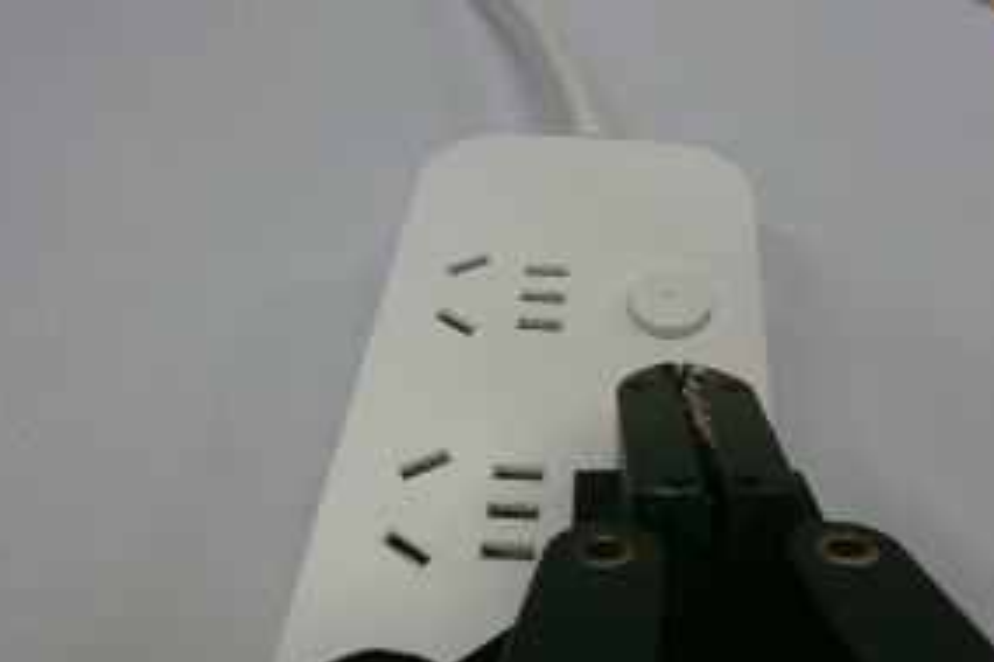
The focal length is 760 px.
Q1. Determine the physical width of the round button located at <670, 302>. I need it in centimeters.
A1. ~1.5 cm

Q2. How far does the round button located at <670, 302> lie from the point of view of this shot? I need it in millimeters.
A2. ~131 mm

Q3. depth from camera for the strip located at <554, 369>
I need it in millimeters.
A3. ~124 mm

